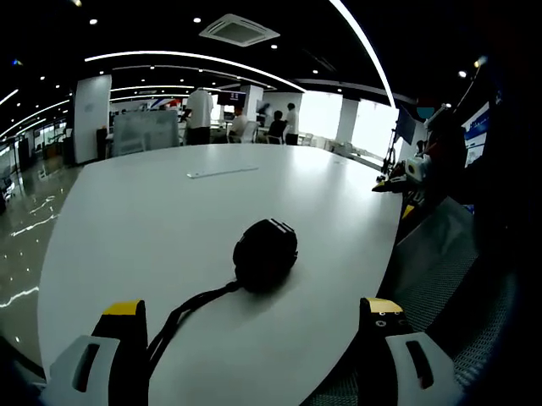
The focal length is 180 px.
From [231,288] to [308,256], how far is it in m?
0.138

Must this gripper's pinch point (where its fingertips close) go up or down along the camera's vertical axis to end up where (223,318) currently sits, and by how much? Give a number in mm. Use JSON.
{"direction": "down", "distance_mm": 63}

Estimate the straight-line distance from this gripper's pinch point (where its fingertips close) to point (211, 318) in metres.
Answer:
0.107

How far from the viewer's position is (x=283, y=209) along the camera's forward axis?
0.408 metres

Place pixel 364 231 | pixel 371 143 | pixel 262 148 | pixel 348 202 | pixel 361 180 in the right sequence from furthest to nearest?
1. pixel 371 143
2. pixel 262 148
3. pixel 361 180
4. pixel 348 202
5. pixel 364 231

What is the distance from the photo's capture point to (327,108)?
554.6 centimetres

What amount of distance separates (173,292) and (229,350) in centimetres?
10.2

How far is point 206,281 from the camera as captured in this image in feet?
0.715

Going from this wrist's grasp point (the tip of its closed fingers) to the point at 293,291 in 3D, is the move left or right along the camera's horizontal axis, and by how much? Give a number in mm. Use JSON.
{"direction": "right", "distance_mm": 37}

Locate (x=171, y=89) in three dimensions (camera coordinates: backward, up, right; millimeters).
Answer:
(-5175, 4859, -3609)

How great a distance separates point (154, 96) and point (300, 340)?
7.943 meters

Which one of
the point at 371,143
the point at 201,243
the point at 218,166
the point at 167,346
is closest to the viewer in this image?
the point at 167,346

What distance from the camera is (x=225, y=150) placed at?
881mm

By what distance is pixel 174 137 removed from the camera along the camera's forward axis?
44.41 inches

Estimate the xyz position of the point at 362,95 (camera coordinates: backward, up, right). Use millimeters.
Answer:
(-4495, 4031, 3427)

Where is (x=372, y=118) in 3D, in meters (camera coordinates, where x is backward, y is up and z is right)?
(-4.555, 3.099, 3.610)

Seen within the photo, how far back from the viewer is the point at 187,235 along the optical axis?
0.288 metres

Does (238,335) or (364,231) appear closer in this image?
(238,335)

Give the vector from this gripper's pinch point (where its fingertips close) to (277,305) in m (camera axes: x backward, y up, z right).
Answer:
(-0.086, -0.058, 0.014)

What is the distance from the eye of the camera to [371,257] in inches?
11.67

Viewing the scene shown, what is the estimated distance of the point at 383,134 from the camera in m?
4.394

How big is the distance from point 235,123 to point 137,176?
336.8cm

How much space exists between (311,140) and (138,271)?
20.005 ft

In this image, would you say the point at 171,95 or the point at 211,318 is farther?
the point at 171,95

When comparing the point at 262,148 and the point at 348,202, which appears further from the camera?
the point at 262,148

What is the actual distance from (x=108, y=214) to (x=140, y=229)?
0.122 metres

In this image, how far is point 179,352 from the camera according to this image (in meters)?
0.129
